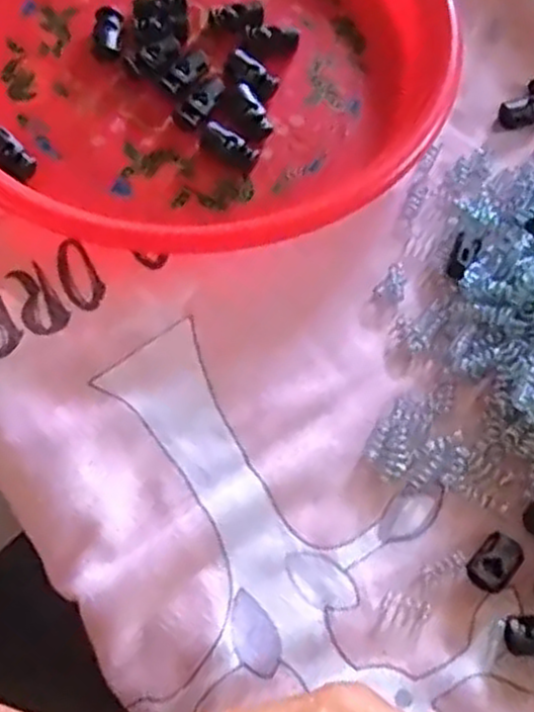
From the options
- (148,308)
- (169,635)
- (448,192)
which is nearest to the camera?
(169,635)

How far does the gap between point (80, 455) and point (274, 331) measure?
9.1cm

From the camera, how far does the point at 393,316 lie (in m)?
0.331

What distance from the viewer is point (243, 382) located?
31.3cm

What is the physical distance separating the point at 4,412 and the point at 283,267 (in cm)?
12.6

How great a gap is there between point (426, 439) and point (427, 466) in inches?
0.40

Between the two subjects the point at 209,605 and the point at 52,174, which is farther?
the point at 52,174

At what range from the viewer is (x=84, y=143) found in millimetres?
347

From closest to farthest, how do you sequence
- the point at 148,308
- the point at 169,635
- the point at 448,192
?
the point at 169,635, the point at 148,308, the point at 448,192

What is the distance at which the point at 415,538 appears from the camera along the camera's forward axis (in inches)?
11.67

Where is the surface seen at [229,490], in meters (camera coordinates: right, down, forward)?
(-0.014, 0.049, 0.295)

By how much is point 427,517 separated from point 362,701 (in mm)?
95

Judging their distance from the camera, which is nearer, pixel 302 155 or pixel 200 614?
pixel 200 614

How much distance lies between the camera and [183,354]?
0.315 m

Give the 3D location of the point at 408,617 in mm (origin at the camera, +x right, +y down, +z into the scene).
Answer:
(49, 91, 285)

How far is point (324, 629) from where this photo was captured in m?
0.279

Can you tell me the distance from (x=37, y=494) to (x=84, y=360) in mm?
55

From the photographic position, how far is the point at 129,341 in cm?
31.6

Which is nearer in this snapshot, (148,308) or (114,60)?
(148,308)

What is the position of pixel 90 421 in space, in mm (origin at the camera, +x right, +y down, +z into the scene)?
(-66, 24, 295)

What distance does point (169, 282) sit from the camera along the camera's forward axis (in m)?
0.329

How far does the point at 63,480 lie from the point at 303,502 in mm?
88

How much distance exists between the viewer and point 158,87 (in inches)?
14.02
